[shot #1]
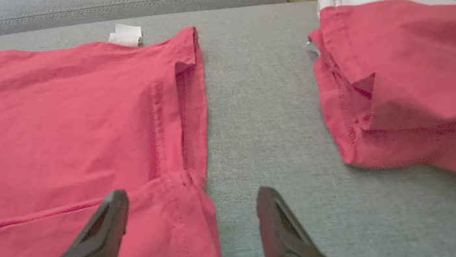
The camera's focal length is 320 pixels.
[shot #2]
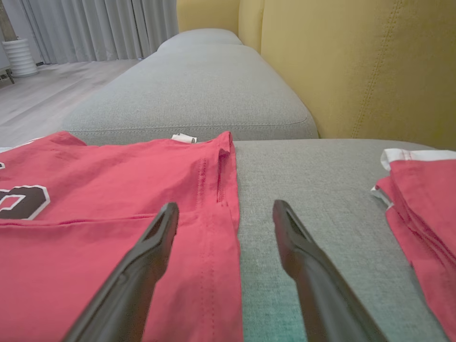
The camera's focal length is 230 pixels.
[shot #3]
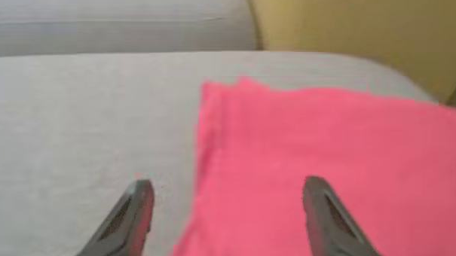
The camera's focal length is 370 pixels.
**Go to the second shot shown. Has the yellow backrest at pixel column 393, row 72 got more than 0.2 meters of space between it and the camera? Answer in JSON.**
{"result": true}

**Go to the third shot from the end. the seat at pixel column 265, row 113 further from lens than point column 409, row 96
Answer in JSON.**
{"result": true}

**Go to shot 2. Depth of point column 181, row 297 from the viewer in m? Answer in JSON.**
{"result_m": 0.109}

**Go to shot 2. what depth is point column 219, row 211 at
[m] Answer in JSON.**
{"result_m": 0.163}

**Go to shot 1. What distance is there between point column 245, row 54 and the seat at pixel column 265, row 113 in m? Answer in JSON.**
{"result_m": 0.079}

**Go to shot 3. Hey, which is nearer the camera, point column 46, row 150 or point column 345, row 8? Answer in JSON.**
{"result": "point column 46, row 150"}

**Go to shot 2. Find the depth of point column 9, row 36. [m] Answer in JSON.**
{"result_m": 2.446}

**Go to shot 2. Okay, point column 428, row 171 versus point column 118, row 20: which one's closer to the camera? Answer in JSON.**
{"result": "point column 428, row 171"}

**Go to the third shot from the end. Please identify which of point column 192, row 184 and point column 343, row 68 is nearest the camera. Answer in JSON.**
{"result": "point column 192, row 184"}

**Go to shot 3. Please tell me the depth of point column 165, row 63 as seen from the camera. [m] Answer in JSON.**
{"result_m": 0.355}

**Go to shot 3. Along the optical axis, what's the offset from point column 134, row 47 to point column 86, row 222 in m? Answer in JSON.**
{"result_m": -0.271}

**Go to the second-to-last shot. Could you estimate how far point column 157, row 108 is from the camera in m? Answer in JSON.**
{"result_m": 0.472}

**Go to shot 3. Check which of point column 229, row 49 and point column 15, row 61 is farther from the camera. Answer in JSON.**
{"result": "point column 229, row 49"}

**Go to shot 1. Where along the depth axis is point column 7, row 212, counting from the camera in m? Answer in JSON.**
{"result_m": 0.150}

